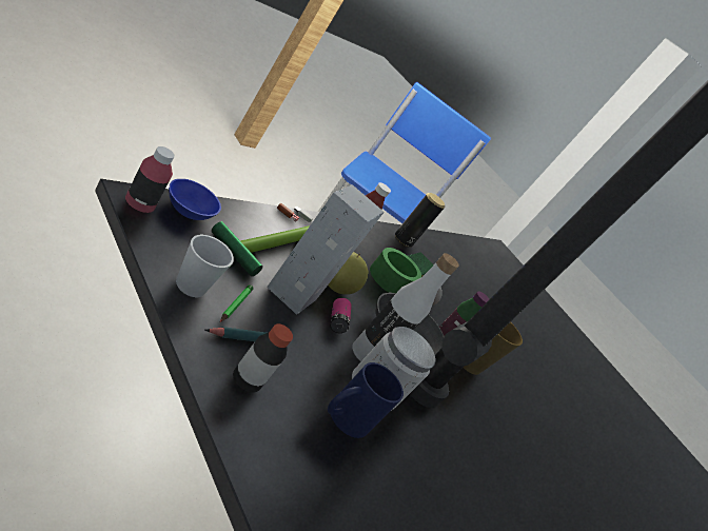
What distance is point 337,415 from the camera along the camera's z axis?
34.89 inches

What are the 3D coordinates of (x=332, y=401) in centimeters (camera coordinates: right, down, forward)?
(-3.0, 18.8, 84.4)

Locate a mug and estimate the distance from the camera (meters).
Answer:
(365, 401), 0.857 meters

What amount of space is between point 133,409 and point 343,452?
3.406 ft

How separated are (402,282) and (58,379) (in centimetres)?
100.6

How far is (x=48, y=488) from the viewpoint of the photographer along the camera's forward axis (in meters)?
1.394

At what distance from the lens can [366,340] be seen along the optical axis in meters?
1.027

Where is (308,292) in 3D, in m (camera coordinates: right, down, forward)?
(-0.076, 0.044, 1.007)

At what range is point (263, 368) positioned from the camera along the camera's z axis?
80.9 centimetres

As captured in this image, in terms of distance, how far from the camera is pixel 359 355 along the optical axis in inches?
40.80

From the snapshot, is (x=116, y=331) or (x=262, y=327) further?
(x=116, y=331)

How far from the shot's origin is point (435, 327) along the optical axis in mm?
1201

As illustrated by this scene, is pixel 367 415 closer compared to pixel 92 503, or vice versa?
pixel 367 415

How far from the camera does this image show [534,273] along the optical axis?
36.29 inches

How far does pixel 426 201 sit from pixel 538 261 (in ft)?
1.779

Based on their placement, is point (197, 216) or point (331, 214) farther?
point (197, 216)

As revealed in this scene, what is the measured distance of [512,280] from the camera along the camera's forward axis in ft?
3.113

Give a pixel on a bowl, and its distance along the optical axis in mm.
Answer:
(193, 199), 1090 mm

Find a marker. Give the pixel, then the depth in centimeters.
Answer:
[236,333], 88.5 centimeters

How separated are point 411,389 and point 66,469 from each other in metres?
0.982
